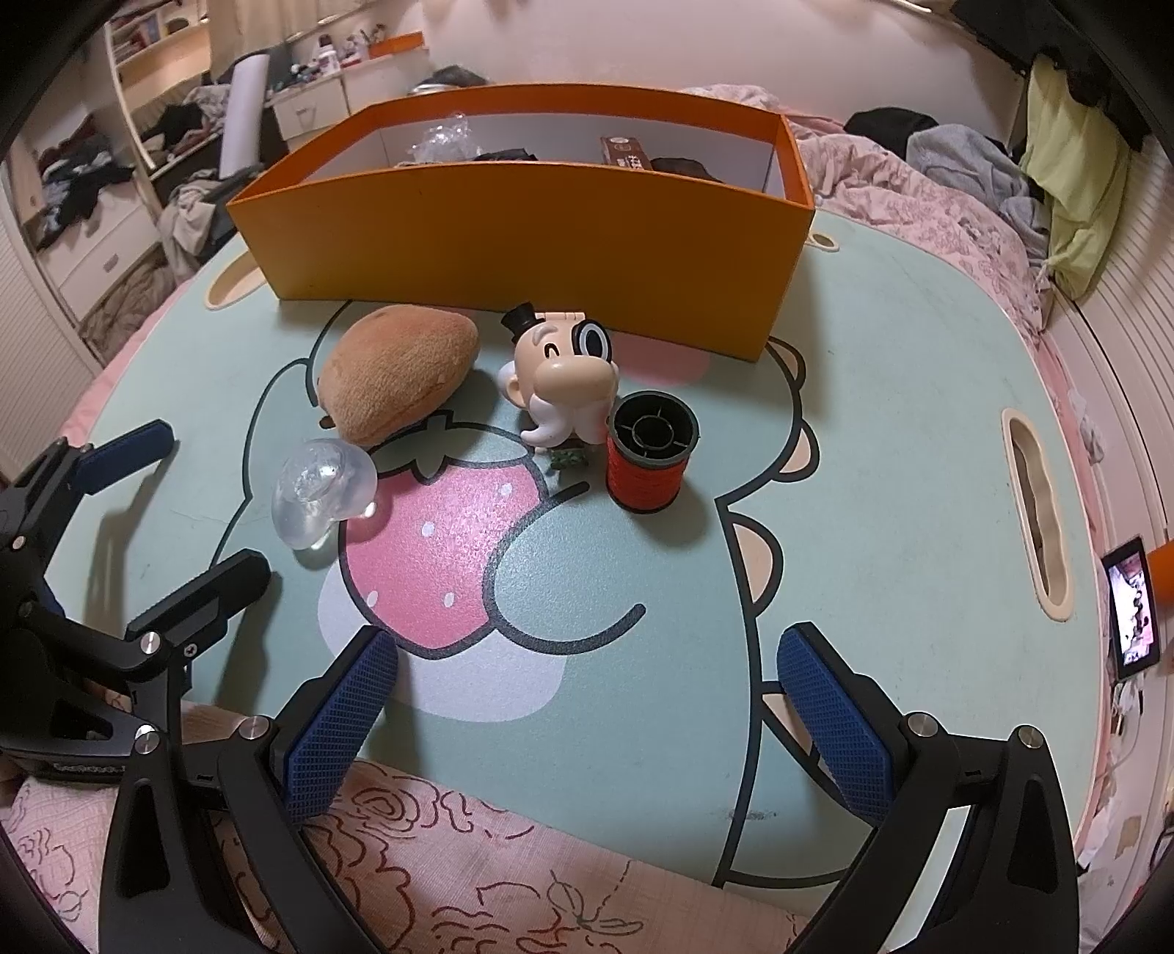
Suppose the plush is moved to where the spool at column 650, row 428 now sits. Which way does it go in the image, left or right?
Right.
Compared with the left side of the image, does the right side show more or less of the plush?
Less.
